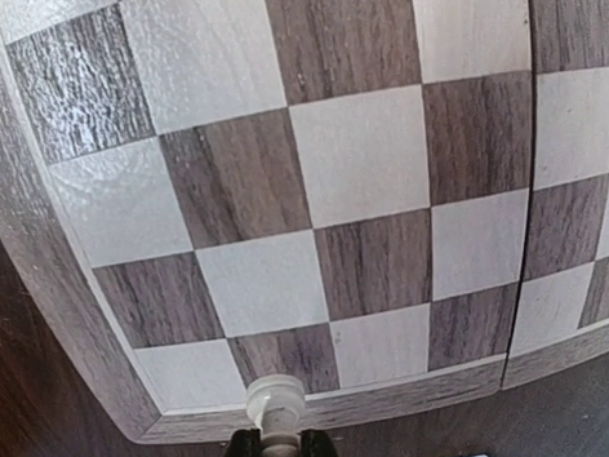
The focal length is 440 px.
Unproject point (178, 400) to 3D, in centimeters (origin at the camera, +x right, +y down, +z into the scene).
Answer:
(-4.1, 5.8, 13.5)

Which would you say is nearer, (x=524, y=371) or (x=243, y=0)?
(x=243, y=0)

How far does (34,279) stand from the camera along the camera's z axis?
10.8cm

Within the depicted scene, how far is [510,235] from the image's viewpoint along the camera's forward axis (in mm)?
111

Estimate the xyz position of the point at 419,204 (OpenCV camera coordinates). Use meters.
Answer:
(0.028, -0.006, 0.104)

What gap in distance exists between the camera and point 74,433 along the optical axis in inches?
7.26

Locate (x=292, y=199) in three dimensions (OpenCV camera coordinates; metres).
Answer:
(-0.003, -0.007, 0.101)

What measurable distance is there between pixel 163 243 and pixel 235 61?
1.88 inches

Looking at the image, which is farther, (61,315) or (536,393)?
(536,393)

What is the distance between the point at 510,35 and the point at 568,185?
45mm

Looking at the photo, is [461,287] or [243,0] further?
[461,287]

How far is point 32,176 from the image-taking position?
93mm

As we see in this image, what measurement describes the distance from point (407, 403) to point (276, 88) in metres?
0.114

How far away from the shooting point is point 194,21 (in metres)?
0.079

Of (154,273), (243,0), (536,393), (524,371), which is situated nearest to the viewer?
(243,0)

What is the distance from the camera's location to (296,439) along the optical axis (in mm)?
90

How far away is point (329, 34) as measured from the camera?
8.3cm

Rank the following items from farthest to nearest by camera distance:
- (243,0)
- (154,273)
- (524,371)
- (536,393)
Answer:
(536,393) > (524,371) > (154,273) > (243,0)

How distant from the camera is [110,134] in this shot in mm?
90

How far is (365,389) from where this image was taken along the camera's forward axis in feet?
0.449

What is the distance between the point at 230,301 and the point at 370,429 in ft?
0.396

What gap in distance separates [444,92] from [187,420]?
0.429 feet

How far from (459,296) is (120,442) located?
175 millimetres
